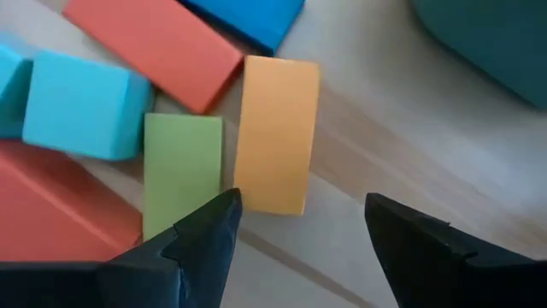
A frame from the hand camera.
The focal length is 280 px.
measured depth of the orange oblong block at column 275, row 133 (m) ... 0.103
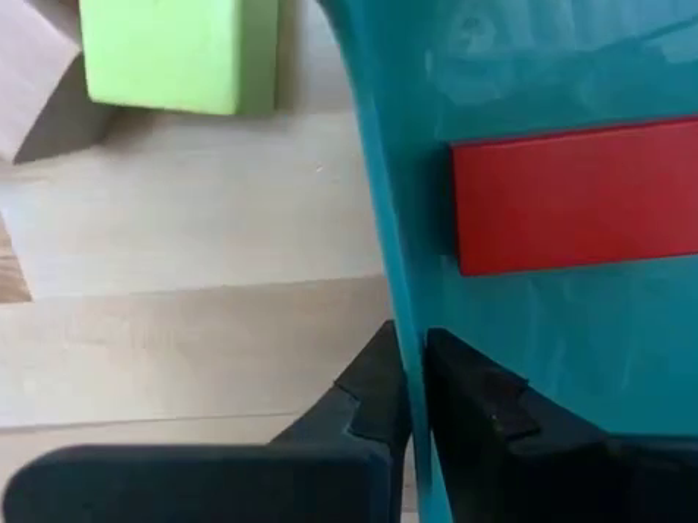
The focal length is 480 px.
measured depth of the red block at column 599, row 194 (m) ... 0.098
